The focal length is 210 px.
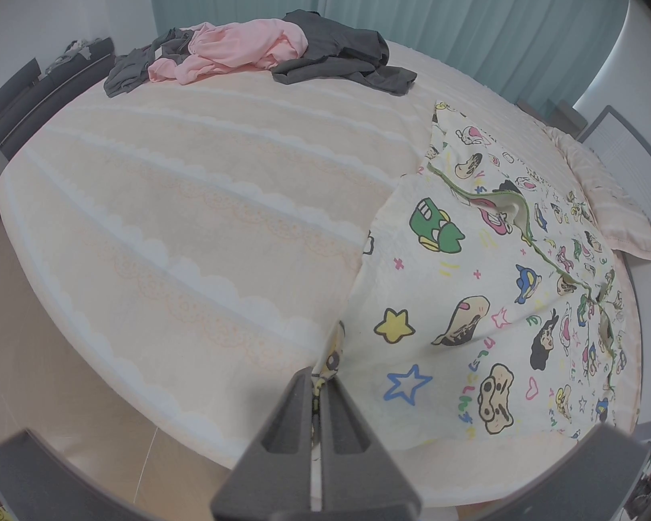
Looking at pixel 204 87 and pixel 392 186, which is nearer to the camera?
pixel 392 186

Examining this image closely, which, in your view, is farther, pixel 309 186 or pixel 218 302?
pixel 309 186

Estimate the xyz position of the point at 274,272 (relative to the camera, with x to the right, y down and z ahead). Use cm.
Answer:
(-3.1, 0.7, 12.6)

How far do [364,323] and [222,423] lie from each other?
0.098 m

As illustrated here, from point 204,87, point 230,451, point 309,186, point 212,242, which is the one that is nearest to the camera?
point 230,451

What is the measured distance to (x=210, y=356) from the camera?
9.9cm

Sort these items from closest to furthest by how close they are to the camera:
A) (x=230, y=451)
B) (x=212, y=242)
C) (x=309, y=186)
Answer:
(x=230, y=451), (x=212, y=242), (x=309, y=186)

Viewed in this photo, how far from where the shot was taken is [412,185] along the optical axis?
0.165m

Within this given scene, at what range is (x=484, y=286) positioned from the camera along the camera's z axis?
0.442ft

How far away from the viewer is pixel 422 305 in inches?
4.85

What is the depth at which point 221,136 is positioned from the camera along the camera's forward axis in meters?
0.178

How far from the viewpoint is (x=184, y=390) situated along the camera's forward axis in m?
0.089

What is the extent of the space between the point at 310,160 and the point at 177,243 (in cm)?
12.9

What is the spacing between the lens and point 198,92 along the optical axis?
0.221 m

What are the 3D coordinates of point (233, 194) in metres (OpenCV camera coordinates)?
(-0.070, -0.051, 0.147)

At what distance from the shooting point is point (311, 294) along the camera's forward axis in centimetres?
12.3

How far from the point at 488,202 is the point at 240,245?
0.228m

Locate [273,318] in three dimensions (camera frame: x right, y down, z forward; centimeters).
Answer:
(-2.9, 3.3, 11.4)

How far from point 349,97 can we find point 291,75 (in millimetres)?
98

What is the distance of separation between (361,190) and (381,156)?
0.061 metres

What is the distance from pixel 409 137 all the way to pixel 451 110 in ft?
0.480

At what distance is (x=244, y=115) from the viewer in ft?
0.656

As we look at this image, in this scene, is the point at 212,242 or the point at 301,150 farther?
the point at 301,150
